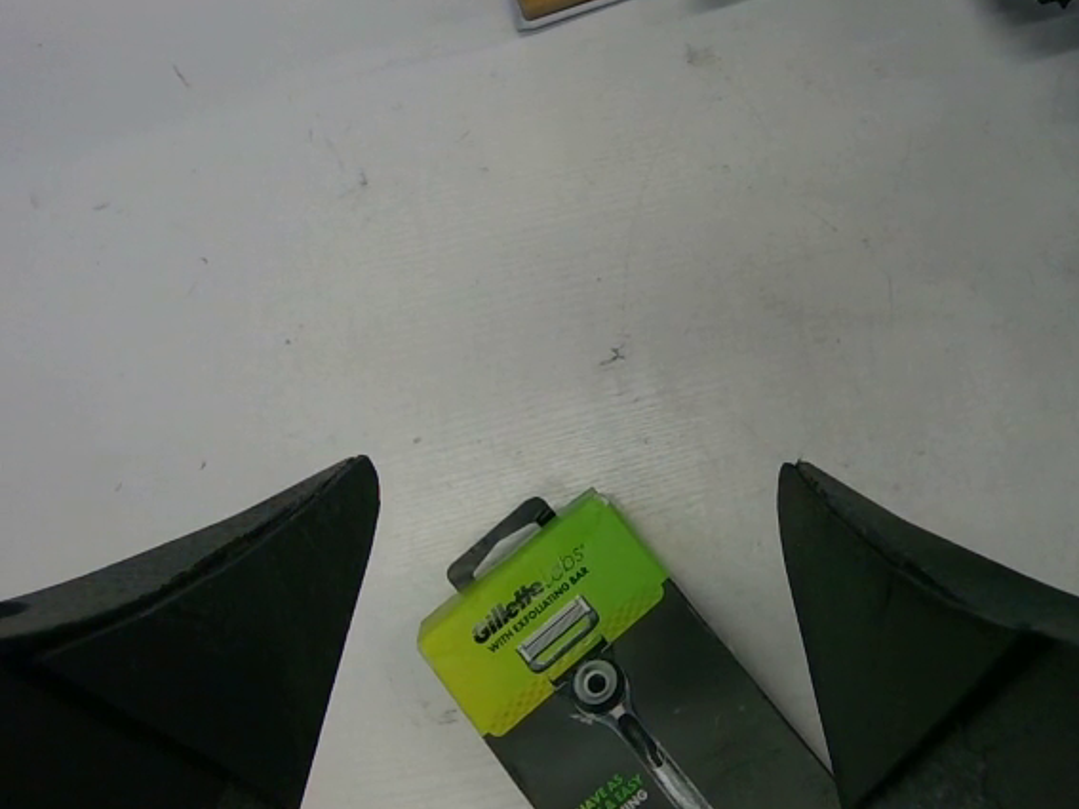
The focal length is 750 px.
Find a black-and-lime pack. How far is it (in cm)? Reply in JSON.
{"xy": [606, 697], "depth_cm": 29.1}
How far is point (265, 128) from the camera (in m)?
0.417
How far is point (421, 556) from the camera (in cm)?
36.2
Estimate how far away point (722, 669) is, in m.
0.289
